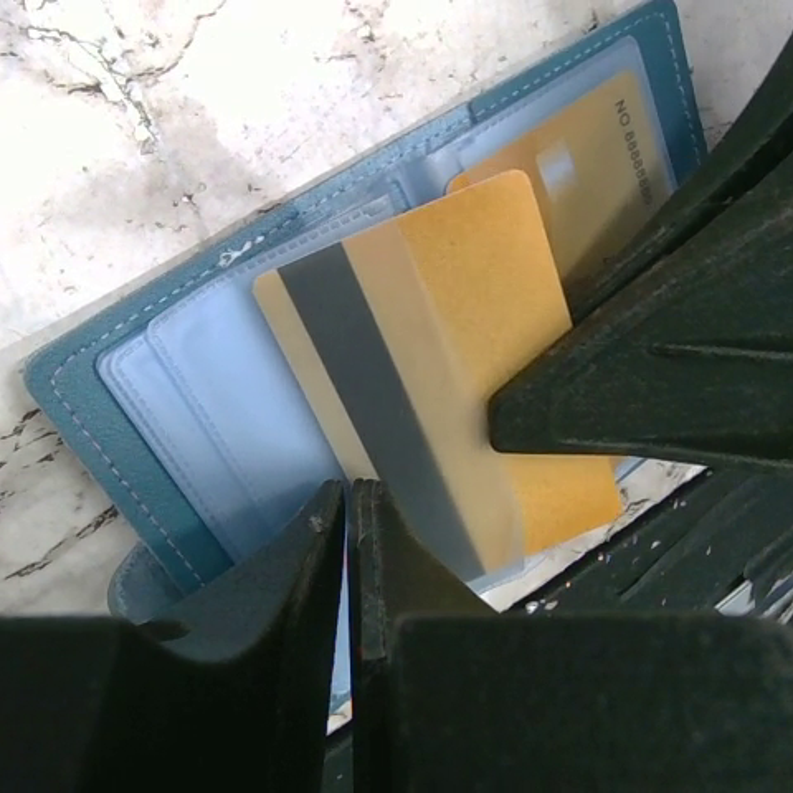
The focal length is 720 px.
> Is the gold credit card at x=413, y=314 on the gripper's right or left side?
Right
